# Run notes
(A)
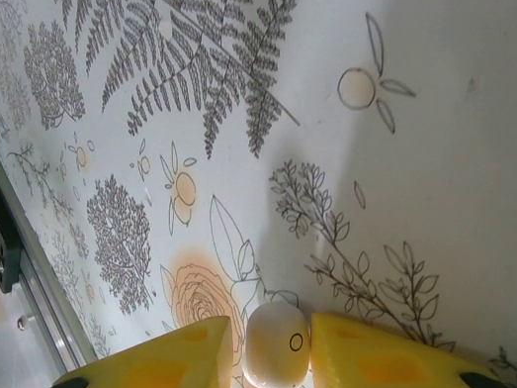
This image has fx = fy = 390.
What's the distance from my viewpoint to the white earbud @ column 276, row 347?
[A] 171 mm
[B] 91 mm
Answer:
[B] 91 mm
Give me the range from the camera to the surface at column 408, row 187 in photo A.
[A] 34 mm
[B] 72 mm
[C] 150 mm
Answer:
[B] 72 mm
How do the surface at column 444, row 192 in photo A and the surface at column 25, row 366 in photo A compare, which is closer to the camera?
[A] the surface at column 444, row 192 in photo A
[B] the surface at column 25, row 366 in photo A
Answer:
[A] the surface at column 444, row 192 in photo A
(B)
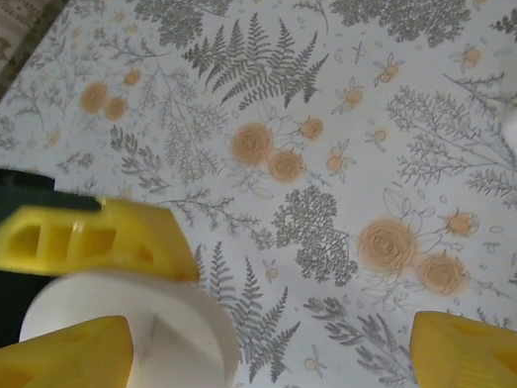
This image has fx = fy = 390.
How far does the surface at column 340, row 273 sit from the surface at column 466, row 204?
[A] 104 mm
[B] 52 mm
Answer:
[A] 104 mm
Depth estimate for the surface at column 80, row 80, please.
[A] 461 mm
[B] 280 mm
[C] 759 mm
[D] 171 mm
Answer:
[A] 461 mm
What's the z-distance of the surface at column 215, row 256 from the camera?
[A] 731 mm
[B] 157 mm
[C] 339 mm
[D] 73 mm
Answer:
[C] 339 mm
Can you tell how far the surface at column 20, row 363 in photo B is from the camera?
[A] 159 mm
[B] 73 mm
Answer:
[B] 73 mm
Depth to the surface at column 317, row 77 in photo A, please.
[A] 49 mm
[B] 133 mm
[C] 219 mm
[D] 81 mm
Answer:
[D] 81 mm
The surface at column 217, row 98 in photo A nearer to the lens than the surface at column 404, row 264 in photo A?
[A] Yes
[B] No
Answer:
[B] No
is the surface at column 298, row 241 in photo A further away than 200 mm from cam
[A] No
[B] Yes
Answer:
[A] No
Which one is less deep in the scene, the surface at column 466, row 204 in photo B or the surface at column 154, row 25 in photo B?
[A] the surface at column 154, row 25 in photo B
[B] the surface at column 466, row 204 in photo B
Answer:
[B] the surface at column 466, row 204 in photo B
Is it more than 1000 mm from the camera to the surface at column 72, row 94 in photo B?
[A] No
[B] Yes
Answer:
[A] No
